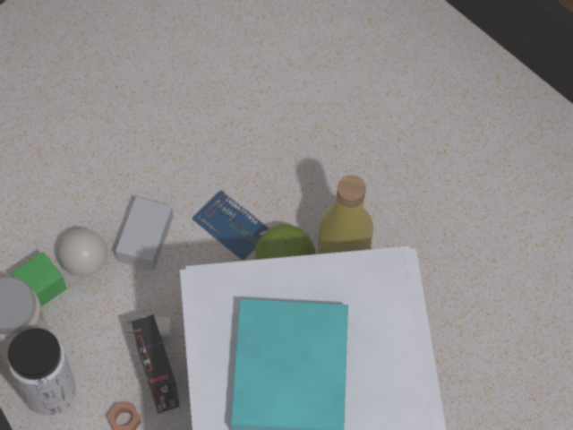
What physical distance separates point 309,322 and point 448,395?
0.33 m

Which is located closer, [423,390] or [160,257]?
[423,390]

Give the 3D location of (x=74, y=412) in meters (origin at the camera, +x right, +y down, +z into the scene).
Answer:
(-0.241, 0.225, 1.546)

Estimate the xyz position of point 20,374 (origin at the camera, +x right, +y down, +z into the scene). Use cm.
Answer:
(-28.1, 16.8, 143.2)

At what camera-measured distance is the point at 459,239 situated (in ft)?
5.42

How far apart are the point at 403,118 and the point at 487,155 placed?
11.6cm

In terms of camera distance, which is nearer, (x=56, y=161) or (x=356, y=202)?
(x=356, y=202)

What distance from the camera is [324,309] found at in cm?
130.2

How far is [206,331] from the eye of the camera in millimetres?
1319

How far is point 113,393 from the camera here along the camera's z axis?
155.7 cm

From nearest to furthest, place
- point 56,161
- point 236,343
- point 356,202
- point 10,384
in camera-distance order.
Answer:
point 236,343
point 356,202
point 10,384
point 56,161

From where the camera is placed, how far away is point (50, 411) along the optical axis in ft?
5.01

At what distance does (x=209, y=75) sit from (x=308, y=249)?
1.001ft

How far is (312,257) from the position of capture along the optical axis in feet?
4.45

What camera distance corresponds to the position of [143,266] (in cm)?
162.4

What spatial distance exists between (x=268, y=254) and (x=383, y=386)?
0.32 metres

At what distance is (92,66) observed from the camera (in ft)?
5.76
